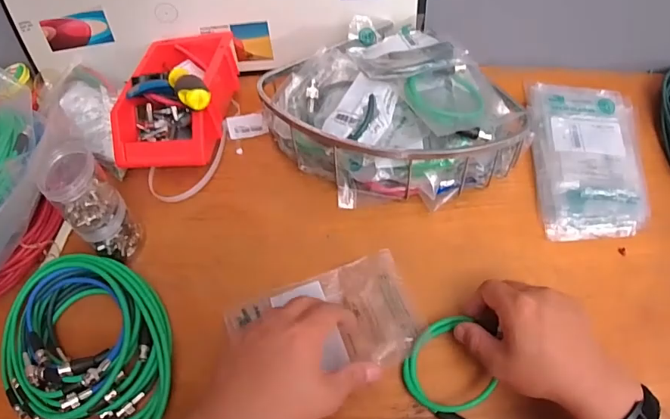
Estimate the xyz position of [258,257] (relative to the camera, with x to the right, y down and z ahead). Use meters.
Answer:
(-0.080, 0.051, 0.482)

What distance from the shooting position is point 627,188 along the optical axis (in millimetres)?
457

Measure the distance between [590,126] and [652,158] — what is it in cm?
11.0

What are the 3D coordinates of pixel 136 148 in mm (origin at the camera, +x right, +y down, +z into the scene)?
(-233, -67, 506)

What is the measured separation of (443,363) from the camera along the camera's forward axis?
0.396 m

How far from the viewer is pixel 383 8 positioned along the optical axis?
0.539 meters

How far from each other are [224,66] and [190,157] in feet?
0.428

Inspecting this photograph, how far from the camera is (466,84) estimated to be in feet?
1.602

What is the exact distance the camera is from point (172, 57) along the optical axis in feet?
1.908

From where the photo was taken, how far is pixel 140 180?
542 mm

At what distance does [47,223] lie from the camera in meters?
0.476

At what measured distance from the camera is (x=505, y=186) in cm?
50.5

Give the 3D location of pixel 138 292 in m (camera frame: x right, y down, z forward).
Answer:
(-0.196, 0.086, 0.431)

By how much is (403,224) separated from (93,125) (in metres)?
0.401

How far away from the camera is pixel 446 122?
16.96 inches

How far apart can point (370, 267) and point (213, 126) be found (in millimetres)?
239

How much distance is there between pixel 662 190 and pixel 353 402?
450 mm
